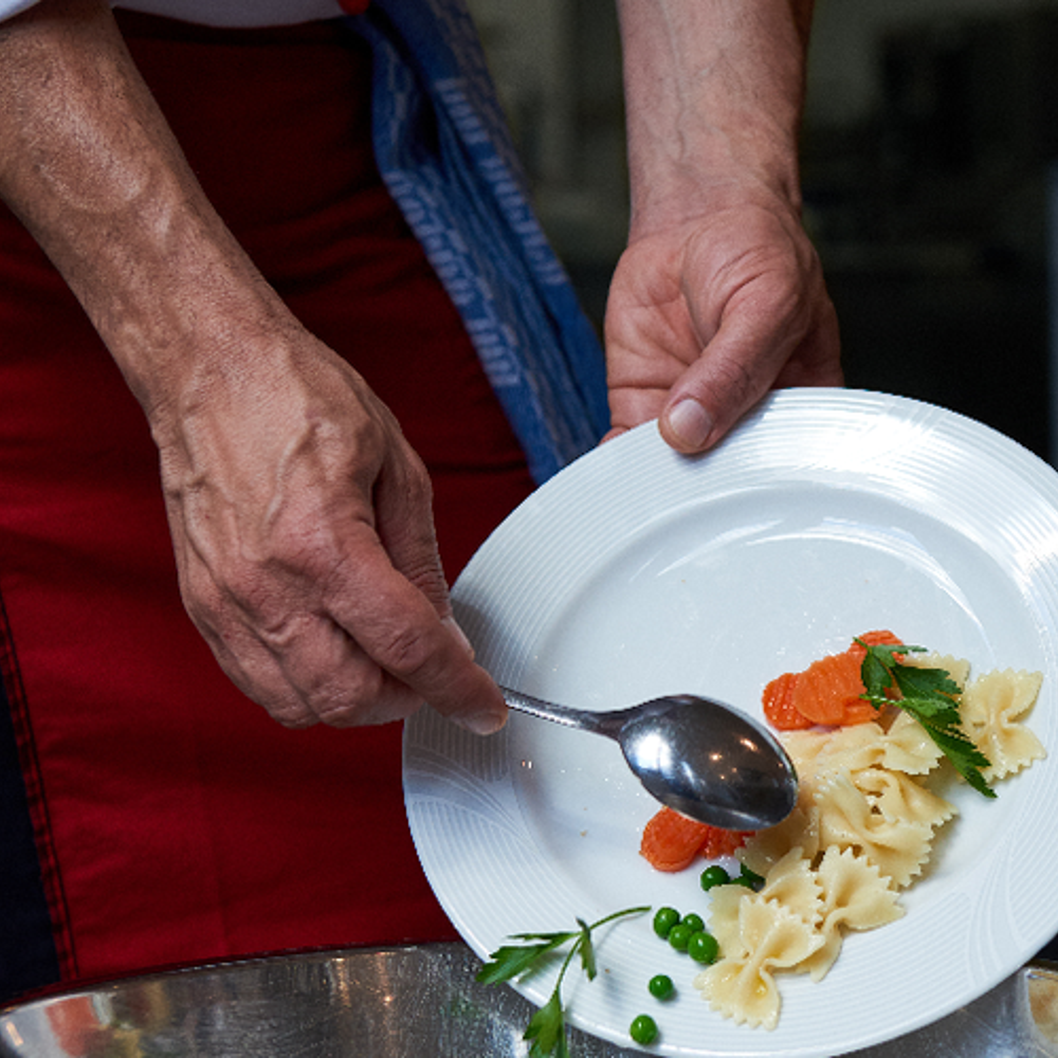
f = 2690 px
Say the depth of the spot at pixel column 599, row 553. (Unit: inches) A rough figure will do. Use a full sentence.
The spot at pixel column 599, row 553 is at a depth of 39 inches.
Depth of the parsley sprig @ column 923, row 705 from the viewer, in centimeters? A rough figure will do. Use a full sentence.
Seen from the camera, the parsley sprig @ column 923, row 705 lies at a depth of 90 centimeters.
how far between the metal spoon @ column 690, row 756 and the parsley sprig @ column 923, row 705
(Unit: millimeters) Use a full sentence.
The distance of the metal spoon @ column 690, row 756 from the parsley sprig @ column 923, row 705 is about 87 millimeters.
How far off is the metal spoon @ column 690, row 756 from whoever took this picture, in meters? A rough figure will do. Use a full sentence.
The distance between the lens and the metal spoon @ column 690, row 756 is 0.87 meters.
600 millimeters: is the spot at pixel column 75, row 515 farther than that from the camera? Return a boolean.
True
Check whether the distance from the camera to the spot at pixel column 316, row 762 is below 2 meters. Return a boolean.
True
